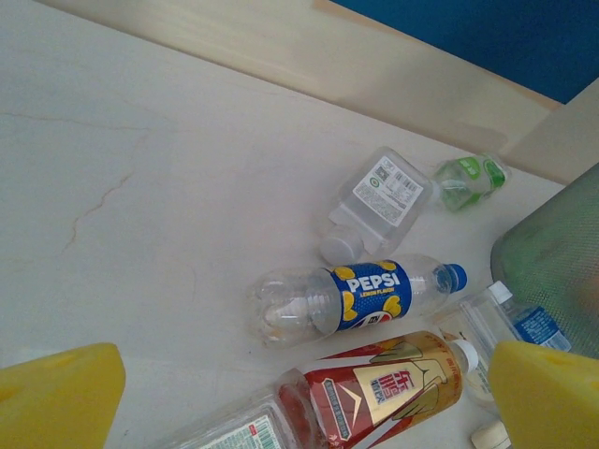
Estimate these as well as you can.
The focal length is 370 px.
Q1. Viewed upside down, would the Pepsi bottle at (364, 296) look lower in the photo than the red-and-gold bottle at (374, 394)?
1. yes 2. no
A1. 1.

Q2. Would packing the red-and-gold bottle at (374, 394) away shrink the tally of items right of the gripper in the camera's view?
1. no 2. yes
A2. 2.

